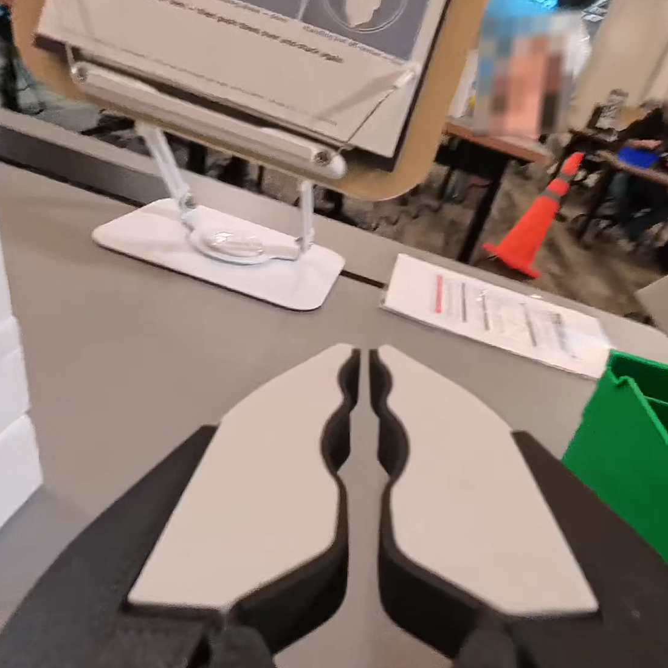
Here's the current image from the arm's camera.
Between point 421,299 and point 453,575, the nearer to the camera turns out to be point 453,575.
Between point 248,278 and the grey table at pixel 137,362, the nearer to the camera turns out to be the grey table at pixel 137,362.
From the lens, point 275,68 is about 0.39 m away.
